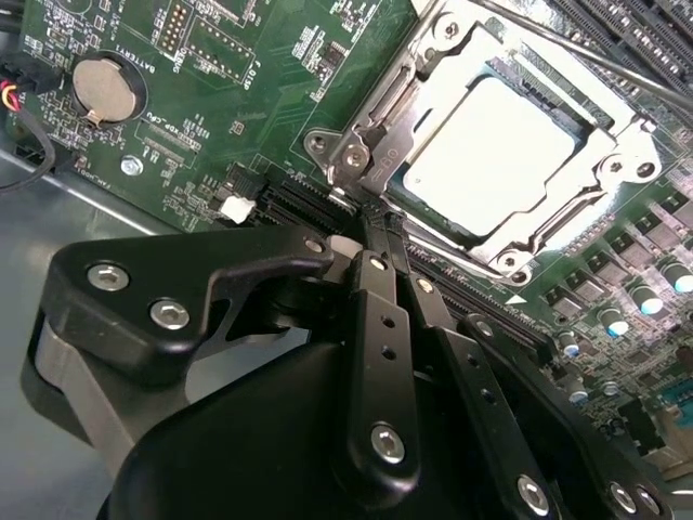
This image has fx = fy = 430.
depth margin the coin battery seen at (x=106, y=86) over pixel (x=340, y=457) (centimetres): 7.3
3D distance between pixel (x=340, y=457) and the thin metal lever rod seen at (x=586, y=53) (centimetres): 12.8
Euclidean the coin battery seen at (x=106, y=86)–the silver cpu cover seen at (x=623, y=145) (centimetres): 16.4
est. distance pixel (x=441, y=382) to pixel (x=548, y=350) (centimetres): 11.0
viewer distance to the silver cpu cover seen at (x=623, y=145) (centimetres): 13.4
